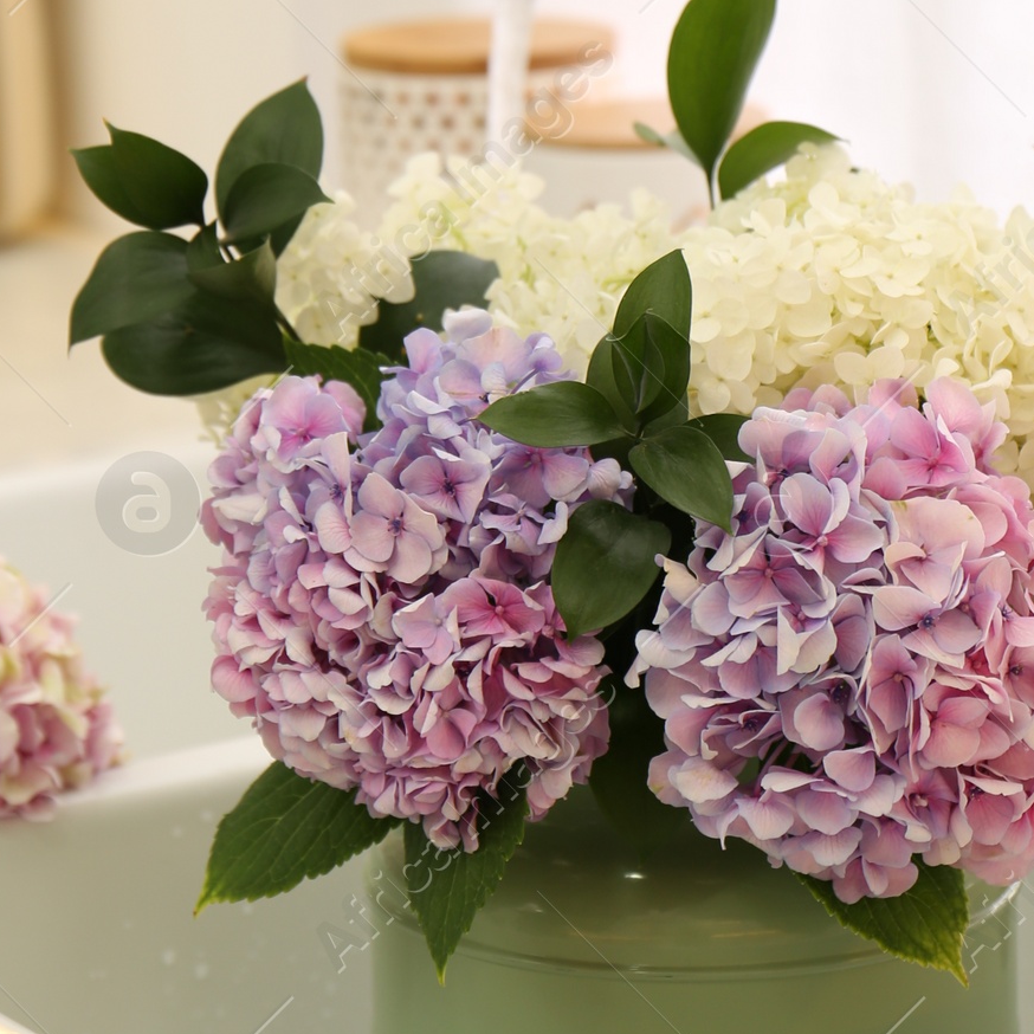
Query: How long do you think the wooden lid at (467, 47) is?
[A] 0.17 metres [B] 0.11 metres
Result: B
